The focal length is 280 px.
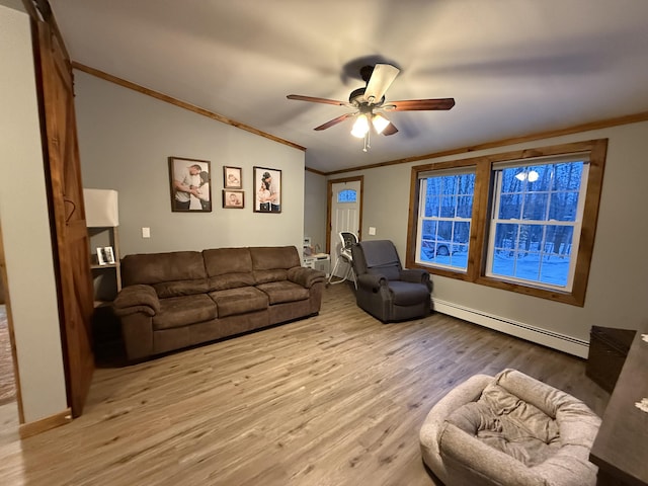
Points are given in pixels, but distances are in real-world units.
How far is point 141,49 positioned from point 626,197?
4442 millimetres

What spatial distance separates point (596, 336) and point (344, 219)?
396 centimetres

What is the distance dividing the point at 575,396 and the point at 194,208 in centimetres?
425

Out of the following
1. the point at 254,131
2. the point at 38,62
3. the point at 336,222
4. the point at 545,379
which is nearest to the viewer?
the point at 38,62

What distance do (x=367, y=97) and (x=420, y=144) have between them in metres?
1.80

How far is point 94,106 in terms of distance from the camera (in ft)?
9.39

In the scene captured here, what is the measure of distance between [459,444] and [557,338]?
2.52 meters

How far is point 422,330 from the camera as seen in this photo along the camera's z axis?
3.39m

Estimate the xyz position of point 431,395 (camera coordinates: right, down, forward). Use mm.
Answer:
(852, 1204, 2188)

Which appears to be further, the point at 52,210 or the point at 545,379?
the point at 545,379

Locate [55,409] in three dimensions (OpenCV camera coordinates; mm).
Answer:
(-1719, 1065, 1771)

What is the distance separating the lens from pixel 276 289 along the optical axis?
3361 mm

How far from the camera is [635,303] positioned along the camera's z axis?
2480 mm

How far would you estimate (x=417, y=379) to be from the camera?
2.39 metres

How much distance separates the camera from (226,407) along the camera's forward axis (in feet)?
6.53

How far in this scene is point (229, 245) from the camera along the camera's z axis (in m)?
3.90

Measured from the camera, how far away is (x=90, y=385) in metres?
2.19

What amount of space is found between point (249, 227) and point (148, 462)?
289 cm

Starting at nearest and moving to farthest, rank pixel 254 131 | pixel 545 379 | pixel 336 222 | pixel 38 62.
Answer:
pixel 38 62 < pixel 545 379 < pixel 254 131 < pixel 336 222

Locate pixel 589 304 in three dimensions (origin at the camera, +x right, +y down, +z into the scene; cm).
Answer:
(261, 60, 272)

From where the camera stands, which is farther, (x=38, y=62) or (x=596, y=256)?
(x=596, y=256)

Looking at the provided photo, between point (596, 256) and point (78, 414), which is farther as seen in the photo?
point (596, 256)

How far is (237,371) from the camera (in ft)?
7.99
